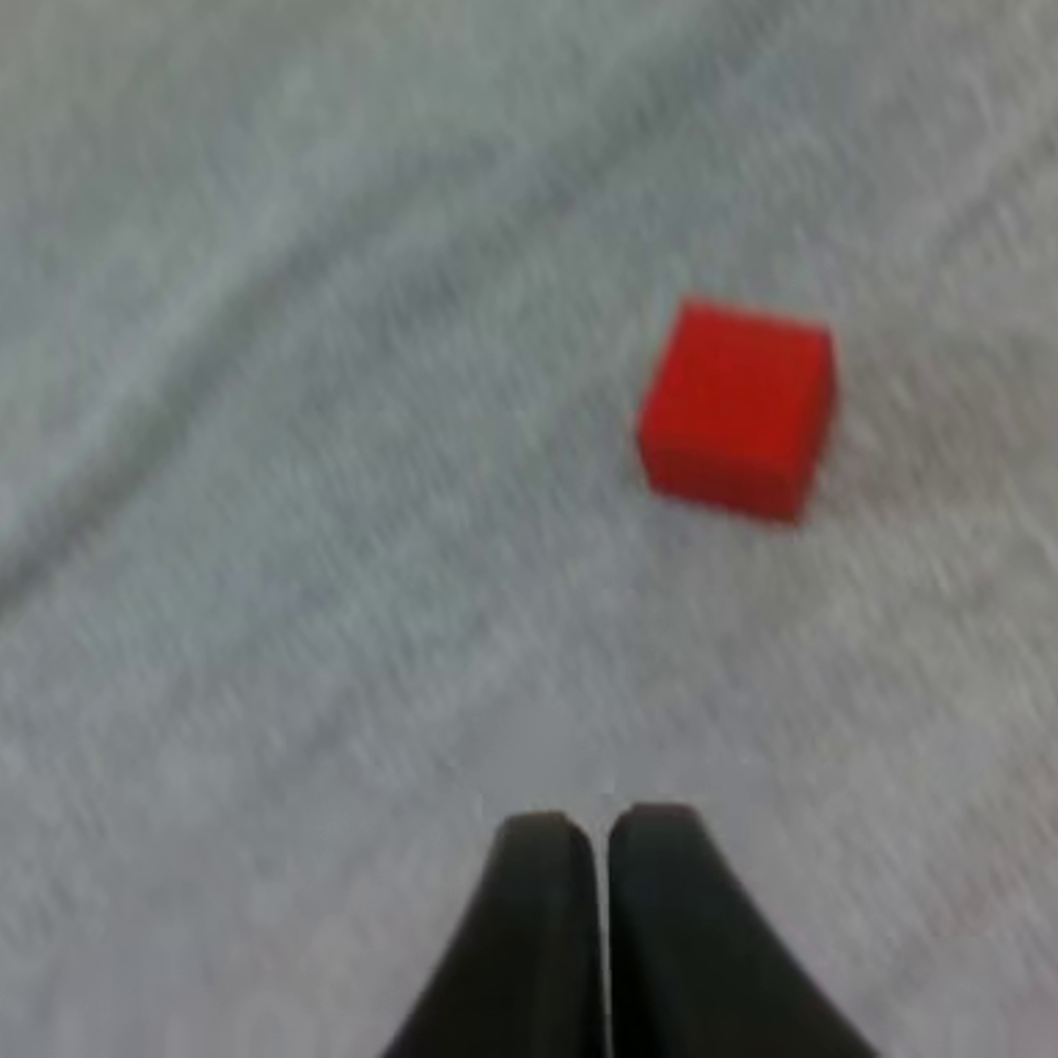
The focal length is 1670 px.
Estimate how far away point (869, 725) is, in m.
0.40
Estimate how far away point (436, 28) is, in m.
0.52
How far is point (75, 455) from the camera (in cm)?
47.6
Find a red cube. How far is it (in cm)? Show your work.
Location: (737, 409)
Edge pixels: (713, 505), (761, 313)
Span in the image = sqrt((761 - 713)**2 + (505 - 313)**2) = 198 px
Physical span ~ 5.1 cm
Depth = focal length * physical span / span in the image = 1670 * 5.1 / 198 = 43.0 cm
